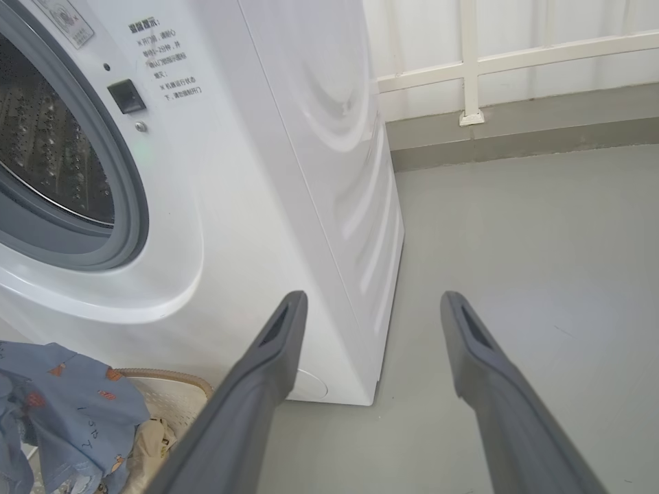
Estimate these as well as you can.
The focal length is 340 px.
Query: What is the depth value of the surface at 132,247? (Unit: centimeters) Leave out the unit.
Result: 37.5
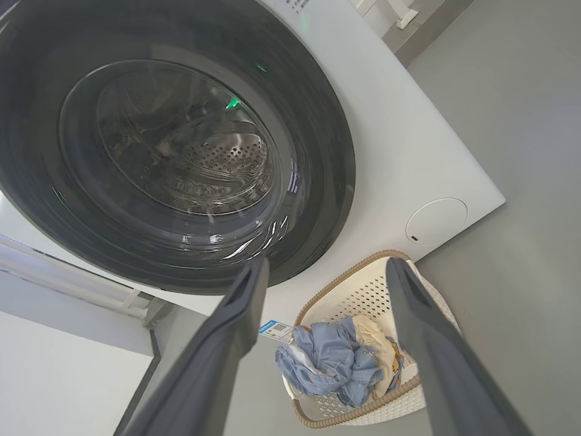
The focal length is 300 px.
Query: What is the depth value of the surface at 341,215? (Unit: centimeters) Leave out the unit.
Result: 41.3
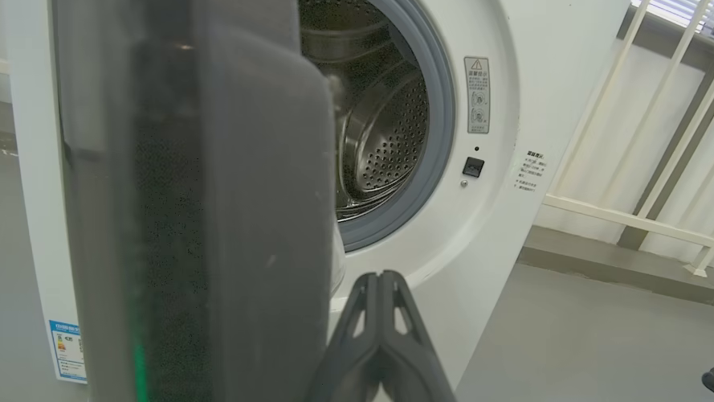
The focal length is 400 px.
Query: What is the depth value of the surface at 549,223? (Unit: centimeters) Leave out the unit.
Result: 147.0
